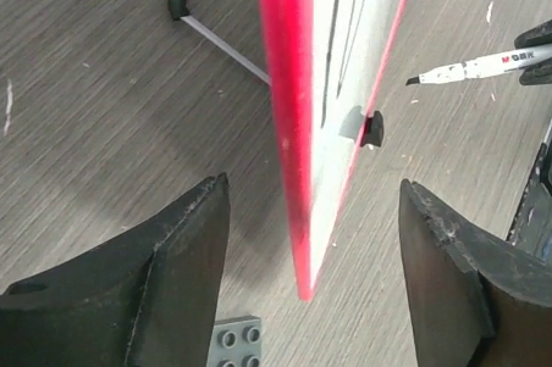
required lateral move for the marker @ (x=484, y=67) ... Right.
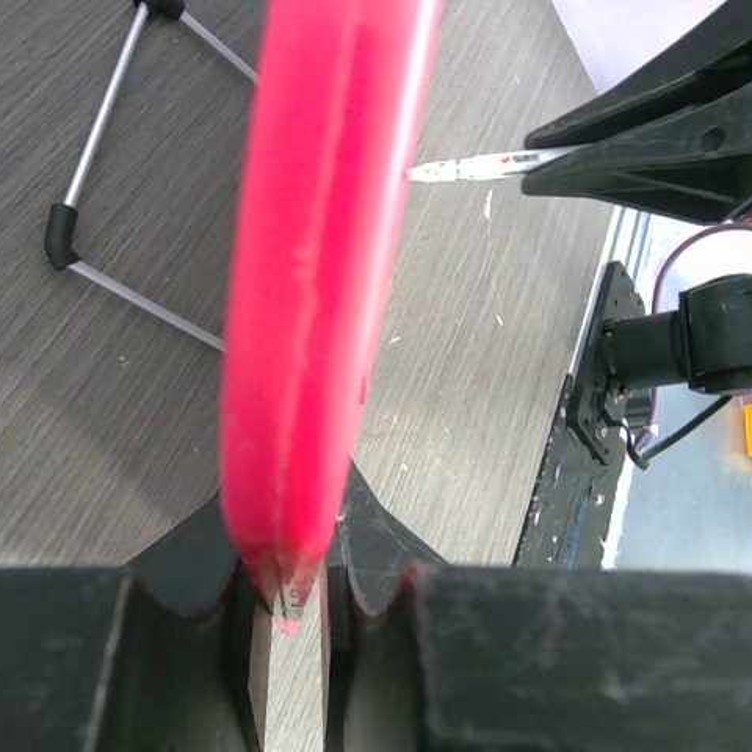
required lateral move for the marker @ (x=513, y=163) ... Right.
